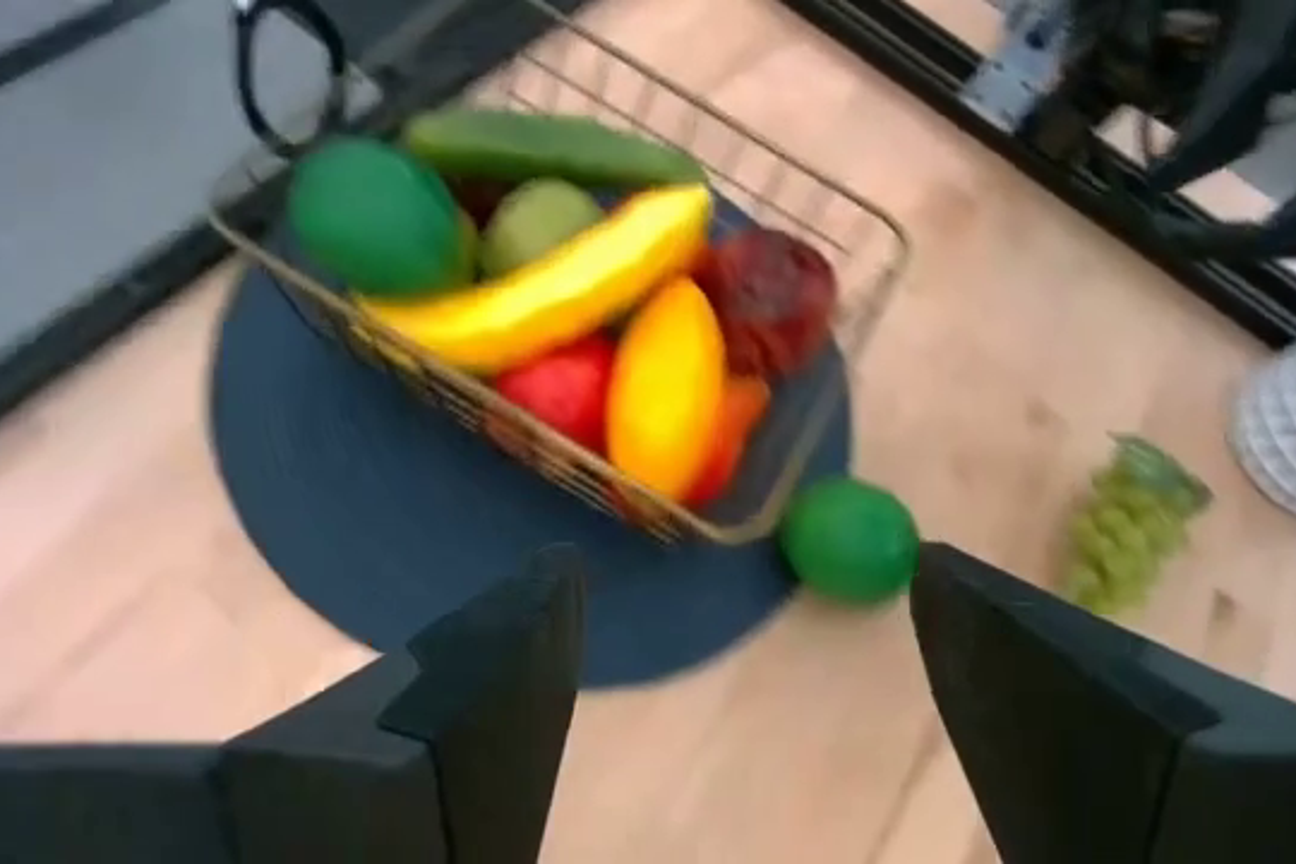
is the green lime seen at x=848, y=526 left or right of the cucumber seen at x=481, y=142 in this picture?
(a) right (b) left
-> a
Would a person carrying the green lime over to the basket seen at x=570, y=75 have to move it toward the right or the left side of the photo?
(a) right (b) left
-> b
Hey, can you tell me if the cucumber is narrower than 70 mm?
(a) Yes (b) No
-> a
